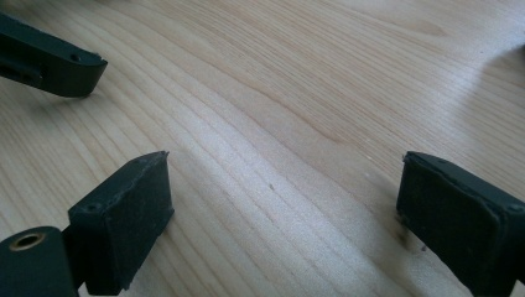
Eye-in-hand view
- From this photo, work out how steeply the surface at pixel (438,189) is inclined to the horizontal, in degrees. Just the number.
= 84
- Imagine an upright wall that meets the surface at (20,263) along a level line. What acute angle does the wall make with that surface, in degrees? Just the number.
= 45
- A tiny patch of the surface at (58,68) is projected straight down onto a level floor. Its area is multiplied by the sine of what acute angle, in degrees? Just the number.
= 17
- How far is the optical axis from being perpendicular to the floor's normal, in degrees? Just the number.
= 62
